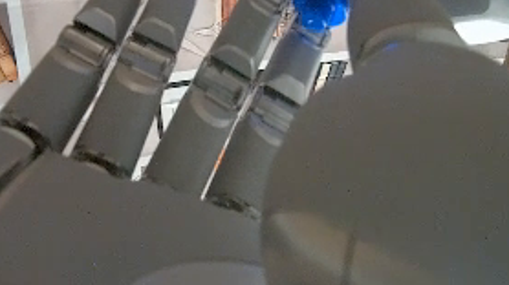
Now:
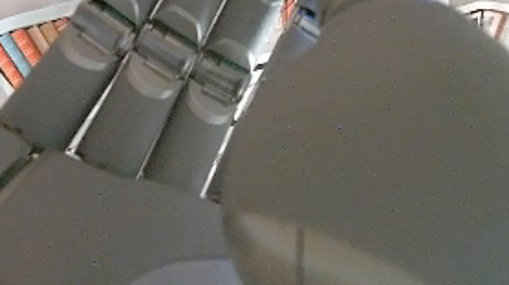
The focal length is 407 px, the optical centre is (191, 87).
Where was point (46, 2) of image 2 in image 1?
out of view
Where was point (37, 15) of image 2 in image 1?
out of view
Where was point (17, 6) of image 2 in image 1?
out of view
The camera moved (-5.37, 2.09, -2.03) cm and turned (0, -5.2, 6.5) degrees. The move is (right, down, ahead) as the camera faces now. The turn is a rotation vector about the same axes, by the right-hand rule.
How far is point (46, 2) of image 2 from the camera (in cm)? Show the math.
Same point in image 1: out of view, so can't triangulate
Depth by eye ≈ 58.1 cm
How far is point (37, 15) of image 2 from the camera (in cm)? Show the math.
Same point in image 1: out of view, so can't triangulate
Depth by eye ≈ 58.2 cm
